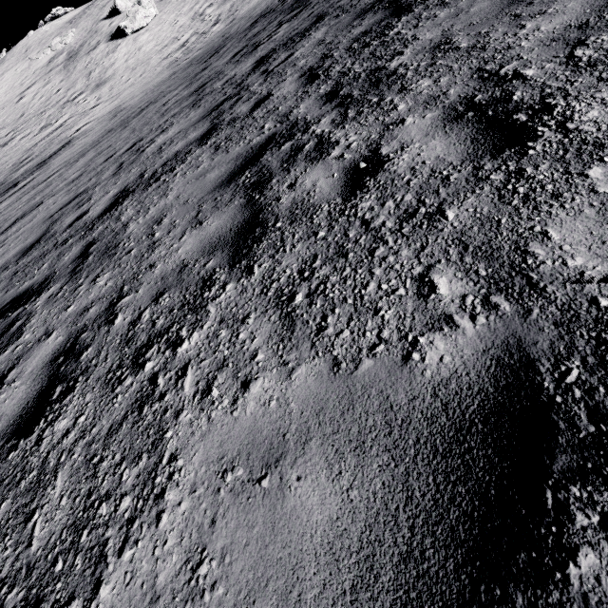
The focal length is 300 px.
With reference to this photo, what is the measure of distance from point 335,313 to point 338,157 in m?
1.94

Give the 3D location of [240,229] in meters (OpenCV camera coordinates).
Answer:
(-0.60, -0.71, 2.90)

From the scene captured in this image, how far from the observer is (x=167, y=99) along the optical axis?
11539 mm

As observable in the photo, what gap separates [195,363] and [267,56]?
945cm

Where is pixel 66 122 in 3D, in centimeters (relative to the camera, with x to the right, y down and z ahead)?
(-1678, -1283, 2144)

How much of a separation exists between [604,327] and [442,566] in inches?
42.4

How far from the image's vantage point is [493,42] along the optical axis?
314cm

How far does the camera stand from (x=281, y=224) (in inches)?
104

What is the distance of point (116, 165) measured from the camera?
298 inches

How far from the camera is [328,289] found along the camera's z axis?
194 cm

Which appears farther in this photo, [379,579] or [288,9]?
[288,9]

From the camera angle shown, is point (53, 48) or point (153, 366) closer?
point (153, 366)

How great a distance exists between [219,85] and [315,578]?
1056 cm

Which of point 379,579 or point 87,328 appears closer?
point 379,579

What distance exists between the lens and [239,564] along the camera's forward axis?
47.1 inches

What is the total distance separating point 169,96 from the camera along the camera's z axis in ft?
38.8

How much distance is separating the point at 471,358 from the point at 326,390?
26.6 inches

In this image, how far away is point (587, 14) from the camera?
2.71 meters

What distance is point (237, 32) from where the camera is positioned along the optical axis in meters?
16.1

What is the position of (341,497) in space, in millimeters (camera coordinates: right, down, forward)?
(148, 763, 1200)

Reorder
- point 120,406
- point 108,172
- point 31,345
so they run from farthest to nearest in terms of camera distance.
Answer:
1. point 108,172
2. point 31,345
3. point 120,406

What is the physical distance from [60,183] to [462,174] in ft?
39.0

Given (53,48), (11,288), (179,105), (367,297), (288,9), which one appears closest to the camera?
(367,297)
